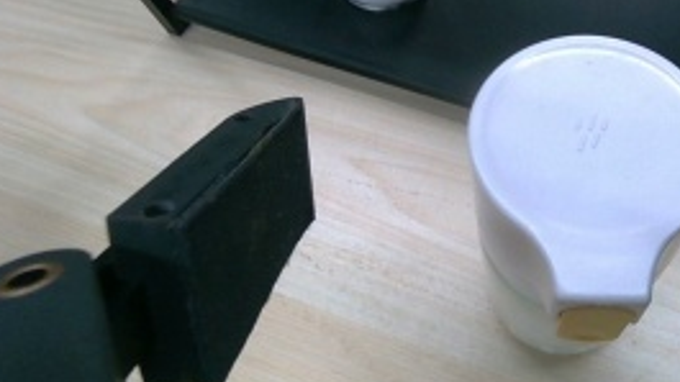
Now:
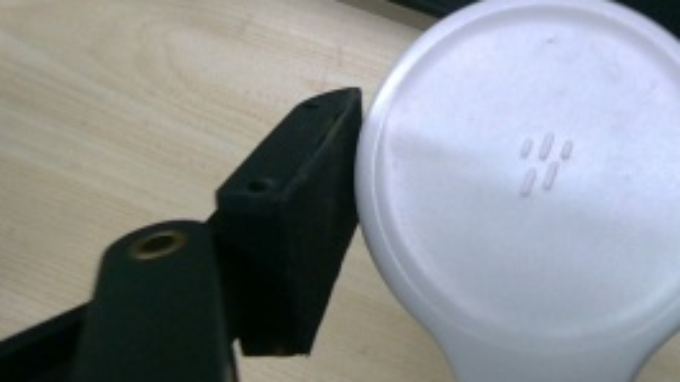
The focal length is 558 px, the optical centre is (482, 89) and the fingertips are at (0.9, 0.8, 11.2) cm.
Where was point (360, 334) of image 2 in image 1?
[390, 371]
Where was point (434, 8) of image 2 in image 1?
[456, 98]
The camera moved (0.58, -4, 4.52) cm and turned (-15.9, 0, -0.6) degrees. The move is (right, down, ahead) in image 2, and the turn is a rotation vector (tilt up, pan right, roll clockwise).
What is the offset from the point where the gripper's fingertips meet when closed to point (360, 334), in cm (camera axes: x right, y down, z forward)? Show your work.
In image 1: (390, 371)
Lens distortion: small
Corrected for the turn = (390, 371) rotated by (15.9, 0, 0.6) degrees = (396, 196)
Disparity in y = 196 - 334 = -138 px
Pixels from centre = 196 - 89 = 107 px
Depth = (focal length * move down - pixels from centre * move ahead) / disparity = (558 * (-4) - 107 * 4.52) / (-138) = (-2232 - 483.64) / (-138) = -2715.64 / (-138) = 19.7 cm
Right of the camera = (x - centre x) * depth / focal length = (360 - 482) * 19.7 / 558 = -4.3 cm
Down from the camera = (y - centre y) * depth / focal length = (334 - 89) * 19.7 / 558 = 8.6 cm
Offset = (right, down, depth) - fingertips = (-4.3, 8.6, 19.7) - (0.9, 0.8, 11.2) = (-5.2, 7.8, 8.5) cm
Would closing now pinch that exact spot? no
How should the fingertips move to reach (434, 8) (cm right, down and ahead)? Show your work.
In image 1: (456, 98)
Lens distortion: small
Corrected for the turn = (456, 98) rotated by (15.9, 0, 0.6) degrees = (456, -61)
Disparity in y = -61 - 8 = -69 px
Pixels from centre = -61 - 89 = -150 px
Depth = (focal length * move down - pixels from centre * move ahead) / disparity = (558 * (-4) - (-150) * 4.52) / (-69) = (-2232 - (-678)) / (-69) = -1554 / (-69) = 22.5 cm
Right of the camera = (x - centre x) * depth / focal length = (434 - 482) * 22.5 / 558 = -1.9 cm
Down from the camera = (y - centre y) * depth / focal length = (8 - 89) * 22.5 / 558 = -3.3 cm
Offset = (right, down, depth) - fingertips = (-1.9, -3.3, 22.5) - (0.9, 0.8, 11.2) = (-2.8, -4.1, 11.3) cm
Would closing now pinch that exact spot? no
